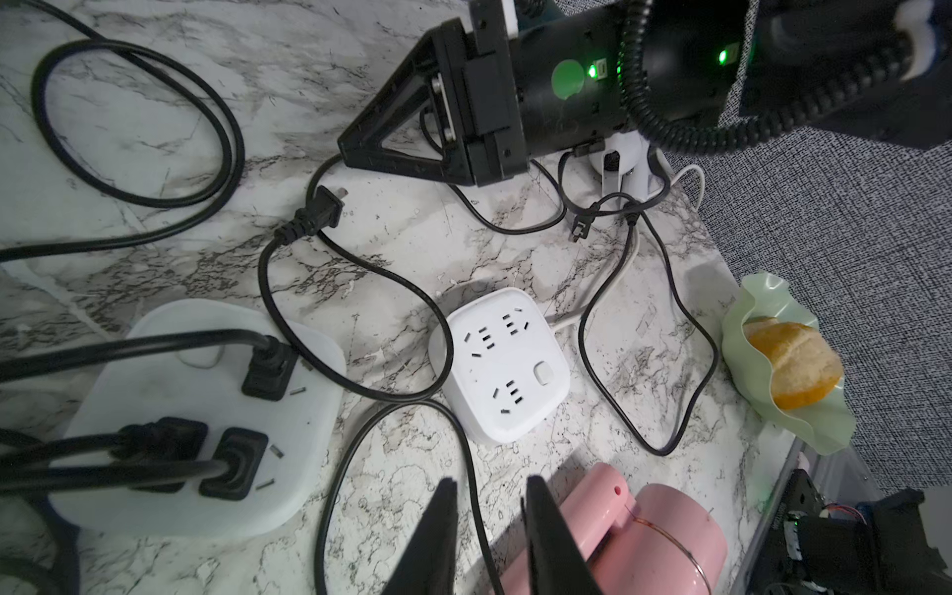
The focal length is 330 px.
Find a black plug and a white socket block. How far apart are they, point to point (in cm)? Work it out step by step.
Black plug: at (319, 215), depth: about 21.8 cm
White socket block: at (507, 383), depth: about 23.7 cm
Gap across the image: about 16.4 cm
Depth gap = 23.7 - 21.8 = 1.9 cm
Straight-line distance = sqrt(gap across the image^2 + depth gap^2) = sqrt(16.4^2 + 1.9^2) = 16.5 cm
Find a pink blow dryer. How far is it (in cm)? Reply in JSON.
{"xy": [662, 554], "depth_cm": 21.9}
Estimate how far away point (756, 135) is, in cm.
12.2
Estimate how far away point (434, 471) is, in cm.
22.0
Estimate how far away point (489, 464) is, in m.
0.240
